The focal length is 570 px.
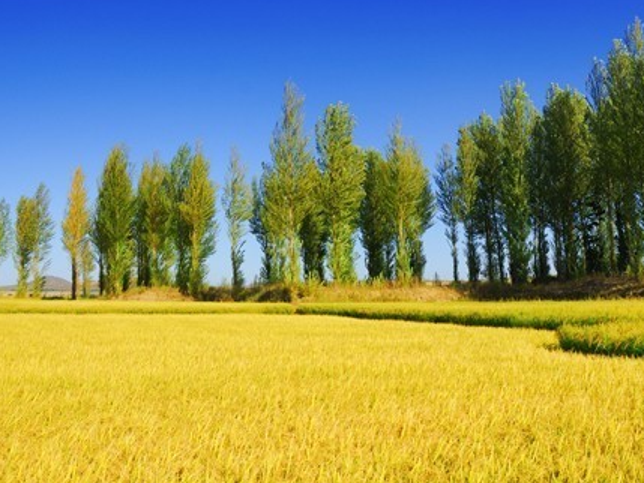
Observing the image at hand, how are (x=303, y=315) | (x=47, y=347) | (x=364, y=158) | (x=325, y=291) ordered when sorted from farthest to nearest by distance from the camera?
(x=364, y=158) > (x=325, y=291) > (x=303, y=315) > (x=47, y=347)

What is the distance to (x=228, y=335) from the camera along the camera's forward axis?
1330 cm

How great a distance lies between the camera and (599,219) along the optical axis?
1456 inches

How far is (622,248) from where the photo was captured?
3530cm

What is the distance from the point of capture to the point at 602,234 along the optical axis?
119 feet

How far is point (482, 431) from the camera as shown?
162 inches

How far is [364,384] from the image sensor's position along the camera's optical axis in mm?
6189

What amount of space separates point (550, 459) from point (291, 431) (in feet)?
6.30

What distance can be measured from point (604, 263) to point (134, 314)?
27876mm

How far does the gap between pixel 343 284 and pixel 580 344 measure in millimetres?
26488

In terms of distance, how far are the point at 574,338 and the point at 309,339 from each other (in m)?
5.11

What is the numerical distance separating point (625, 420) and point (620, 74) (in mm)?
31062

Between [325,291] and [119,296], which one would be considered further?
[119,296]

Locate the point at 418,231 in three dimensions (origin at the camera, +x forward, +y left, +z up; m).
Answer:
(41.91, -7.20, 0.73)

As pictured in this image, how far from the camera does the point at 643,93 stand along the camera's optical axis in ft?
92.4

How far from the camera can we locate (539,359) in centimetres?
807

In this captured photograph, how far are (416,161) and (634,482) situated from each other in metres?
37.9

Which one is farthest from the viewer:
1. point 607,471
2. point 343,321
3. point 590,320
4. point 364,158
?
point 364,158

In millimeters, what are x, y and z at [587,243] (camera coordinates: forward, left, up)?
(37753, -18445, -189)

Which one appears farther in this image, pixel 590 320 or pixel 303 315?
pixel 303 315

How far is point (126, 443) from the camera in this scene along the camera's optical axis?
13.3 feet

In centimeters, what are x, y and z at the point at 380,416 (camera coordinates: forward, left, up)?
(470, -49, -142)

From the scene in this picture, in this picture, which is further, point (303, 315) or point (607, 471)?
point (303, 315)
